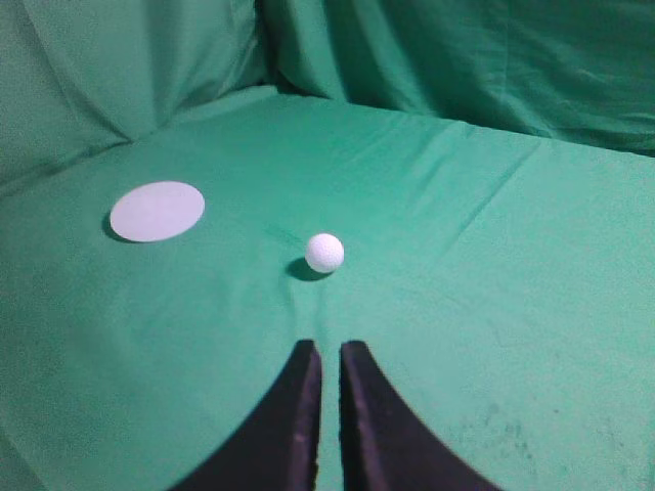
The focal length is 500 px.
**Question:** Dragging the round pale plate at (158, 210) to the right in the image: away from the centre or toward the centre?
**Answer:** toward the centre

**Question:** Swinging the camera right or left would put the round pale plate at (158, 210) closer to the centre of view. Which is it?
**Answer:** left

